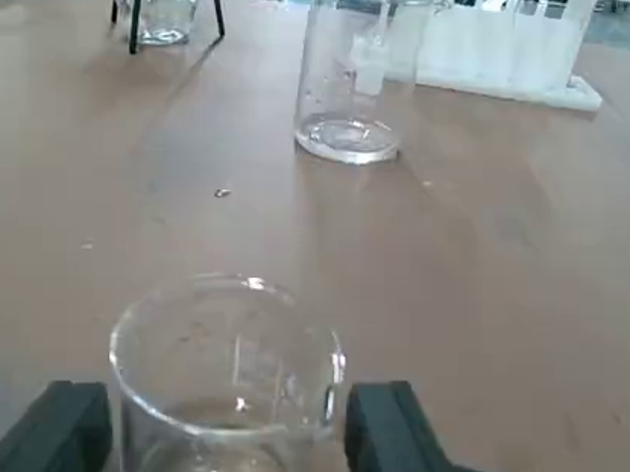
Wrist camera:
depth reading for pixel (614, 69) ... 67.0 cm
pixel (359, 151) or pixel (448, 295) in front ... pixel (448, 295)
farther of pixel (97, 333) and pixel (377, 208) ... pixel (377, 208)
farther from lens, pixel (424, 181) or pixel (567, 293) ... pixel (424, 181)
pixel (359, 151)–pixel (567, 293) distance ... 14.3 cm
